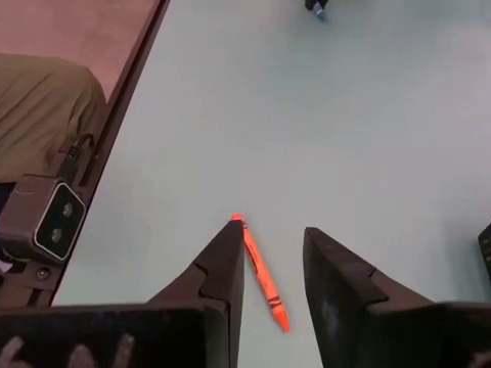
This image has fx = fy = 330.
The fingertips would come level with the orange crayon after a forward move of 10.3 centimeters.
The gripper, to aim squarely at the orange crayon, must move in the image down.
